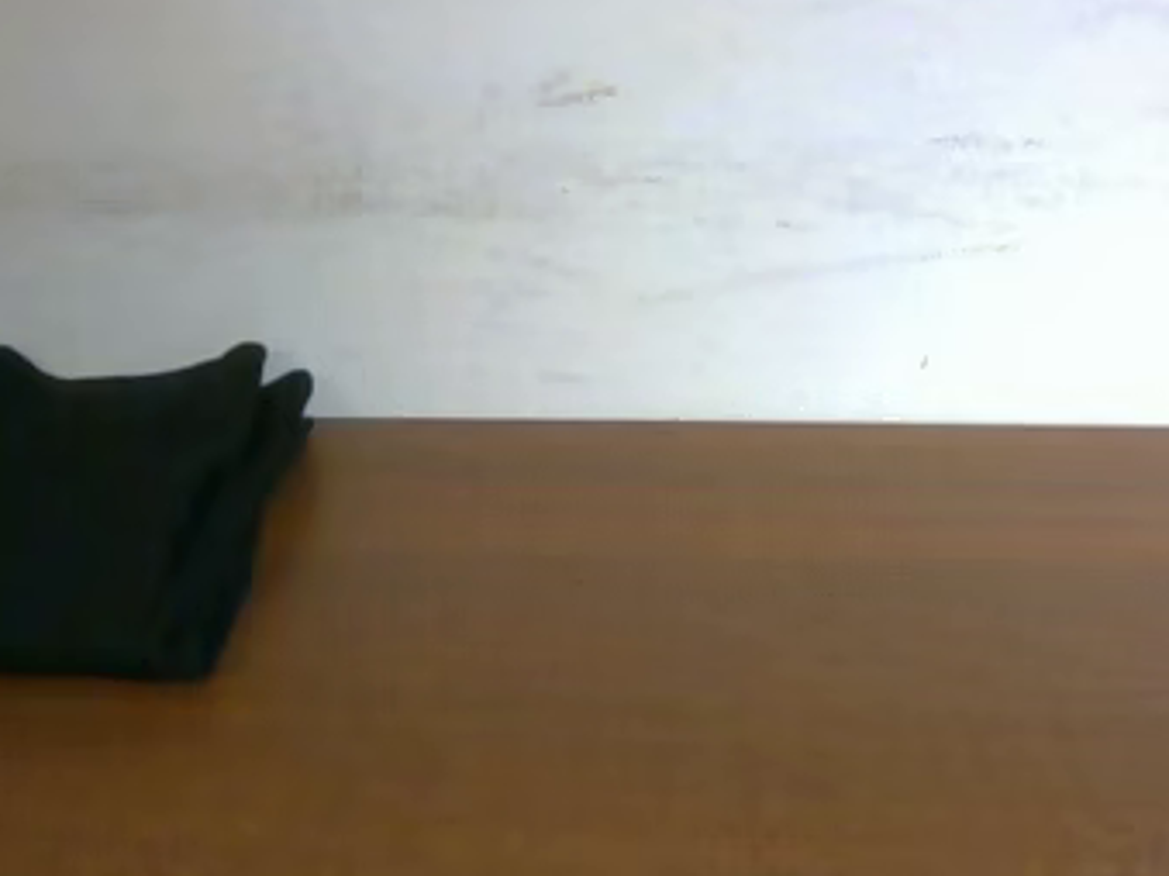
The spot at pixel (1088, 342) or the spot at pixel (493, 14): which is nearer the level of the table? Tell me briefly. The spot at pixel (1088, 342) is lower.
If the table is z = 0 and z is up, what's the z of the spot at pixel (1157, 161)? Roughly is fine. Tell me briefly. It's 13 cm up.
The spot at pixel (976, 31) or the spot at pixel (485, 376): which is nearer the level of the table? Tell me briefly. It's the spot at pixel (485, 376).
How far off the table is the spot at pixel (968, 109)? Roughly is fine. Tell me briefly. Its height is 16 cm.
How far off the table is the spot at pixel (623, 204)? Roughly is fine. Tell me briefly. Its height is 12 cm.
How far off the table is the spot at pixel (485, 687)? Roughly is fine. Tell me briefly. It's 0 cm up.
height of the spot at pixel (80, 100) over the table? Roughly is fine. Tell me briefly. It's 17 cm up.
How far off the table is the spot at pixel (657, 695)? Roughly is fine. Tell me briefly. Its height is 0 cm.
